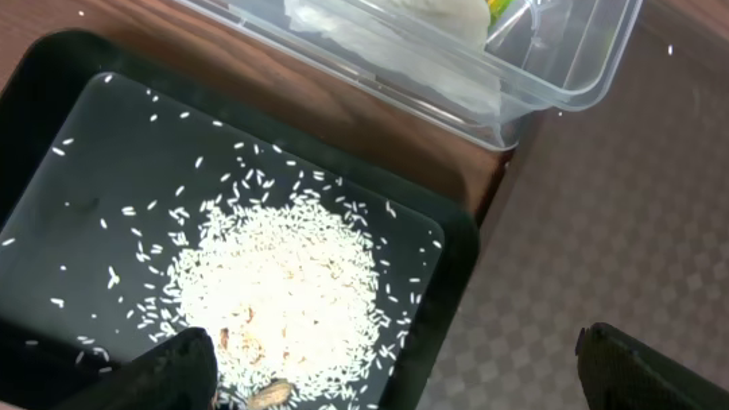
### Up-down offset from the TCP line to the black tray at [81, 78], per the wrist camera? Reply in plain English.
Offset is 1.9 cm up.

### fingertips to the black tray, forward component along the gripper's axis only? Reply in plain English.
Roughly 19.7 cm ahead of the tips.

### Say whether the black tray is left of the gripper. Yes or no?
Yes.

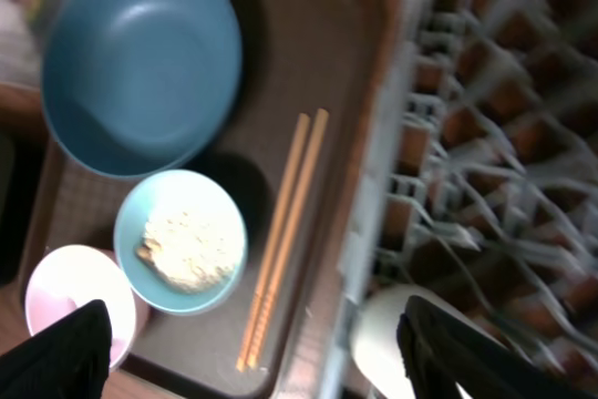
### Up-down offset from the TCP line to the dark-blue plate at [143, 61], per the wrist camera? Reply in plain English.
Offset is 4.6 cm up.

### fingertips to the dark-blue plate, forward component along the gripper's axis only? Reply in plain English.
Roughly 31.7 cm ahead of the tips.

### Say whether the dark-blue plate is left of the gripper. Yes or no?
Yes.

